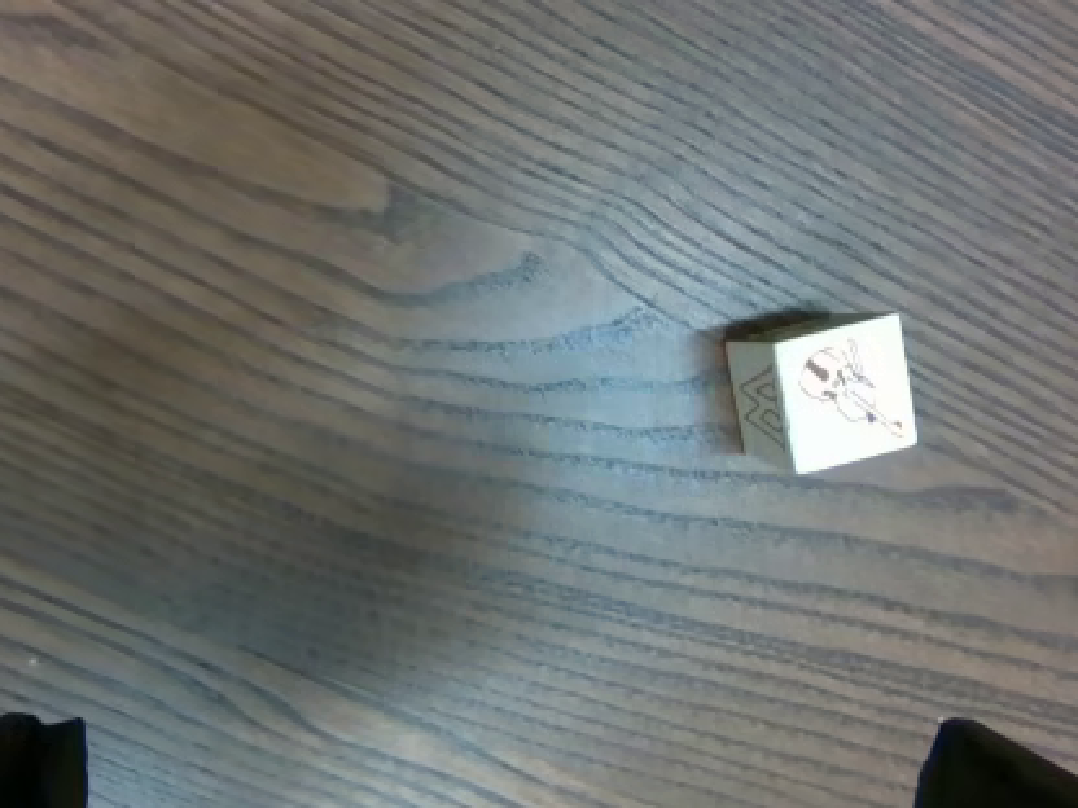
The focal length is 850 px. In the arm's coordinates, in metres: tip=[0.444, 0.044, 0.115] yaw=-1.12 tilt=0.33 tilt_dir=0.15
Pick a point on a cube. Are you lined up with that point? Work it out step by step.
Cube: pixel (820, 374)
Going straight down, the gripper lands at: (417, 534)
Error right in the image ≈ 0.088 m
Error up in the image ≈ 0.043 m
Image right, in the arm's axes = (cos(yaw), sin(yaw)) = (cos(-1.12), sin(-1.12)) = (0.436, -0.900)
Image up, in the arm's axes = (-sin(yaw), cos(yaw)) = (0.900, 0.436)
Move = error right × image right + error up × image up = 0.088 × (0.436, -0.900) + 0.043 × (0.900, 0.436) = (0.077, -0.060) m
New position = tip + move = (0.444, 0.044) + (0.077, -0.060) = (0.521, -0.016) m
Length of the move = √(0.077² + (-0.060)²) = 0.098 m
Lined up (within 0.02 m)? 0.098 ≥ 0.02, so no
